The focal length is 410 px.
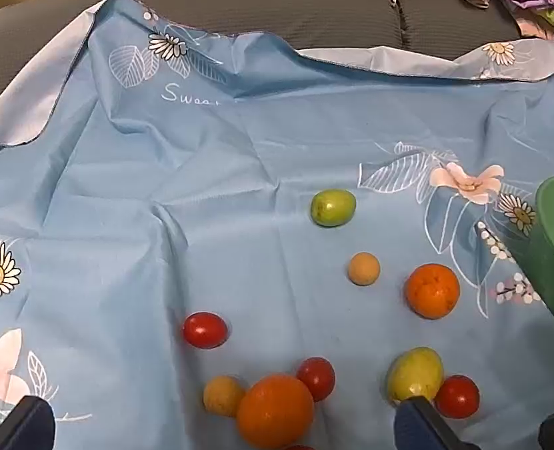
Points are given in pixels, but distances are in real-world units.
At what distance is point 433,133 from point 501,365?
33.9 centimetres

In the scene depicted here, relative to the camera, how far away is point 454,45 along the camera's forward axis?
638 millimetres

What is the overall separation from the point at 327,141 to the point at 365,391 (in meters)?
0.315

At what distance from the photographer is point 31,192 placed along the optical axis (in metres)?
0.385

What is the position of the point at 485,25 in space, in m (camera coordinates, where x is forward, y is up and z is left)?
(0.640, 0.391, -0.402)

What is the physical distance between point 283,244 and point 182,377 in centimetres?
16.1

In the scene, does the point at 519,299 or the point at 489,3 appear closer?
the point at 519,299

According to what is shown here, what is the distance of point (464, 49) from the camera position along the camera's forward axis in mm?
639

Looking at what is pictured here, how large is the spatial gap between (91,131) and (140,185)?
6.01 inches

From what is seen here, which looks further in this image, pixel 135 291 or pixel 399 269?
pixel 399 269

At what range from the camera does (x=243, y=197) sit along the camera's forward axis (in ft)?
1.205

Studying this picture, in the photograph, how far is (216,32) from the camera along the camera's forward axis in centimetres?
55.0

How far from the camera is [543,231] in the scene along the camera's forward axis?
269mm

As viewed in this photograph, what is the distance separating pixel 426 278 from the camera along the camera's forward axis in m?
0.292

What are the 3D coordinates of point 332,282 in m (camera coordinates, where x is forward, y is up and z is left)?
(0.326, -0.045, -0.045)

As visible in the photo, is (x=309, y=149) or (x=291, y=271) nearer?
(x=291, y=271)

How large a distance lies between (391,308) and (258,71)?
0.408 meters

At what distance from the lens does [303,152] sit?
0.456 m

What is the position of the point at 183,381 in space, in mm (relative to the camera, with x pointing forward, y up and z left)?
(227, -93, 55)

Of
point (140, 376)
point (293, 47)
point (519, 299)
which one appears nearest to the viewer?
point (140, 376)

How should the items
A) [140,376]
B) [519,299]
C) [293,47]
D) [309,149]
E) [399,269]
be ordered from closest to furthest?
[140,376]
[519,299]
[399,269]
[309,149]
[293,47]

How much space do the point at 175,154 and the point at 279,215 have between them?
0.492ft

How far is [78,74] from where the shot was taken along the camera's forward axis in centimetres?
51.9
